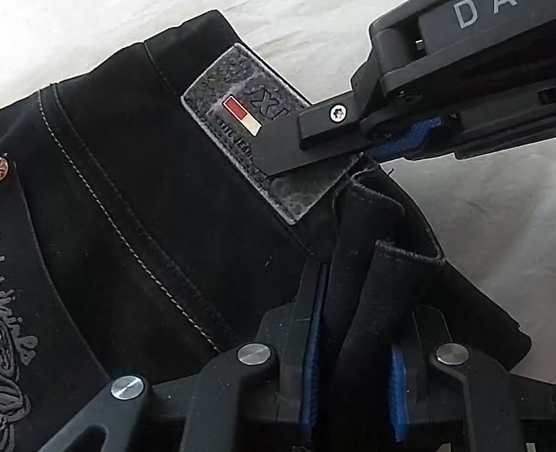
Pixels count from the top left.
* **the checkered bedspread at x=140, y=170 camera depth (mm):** no checkered bedspread visible
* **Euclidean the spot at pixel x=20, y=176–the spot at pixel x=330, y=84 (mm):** 171
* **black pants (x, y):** x=48, y=245
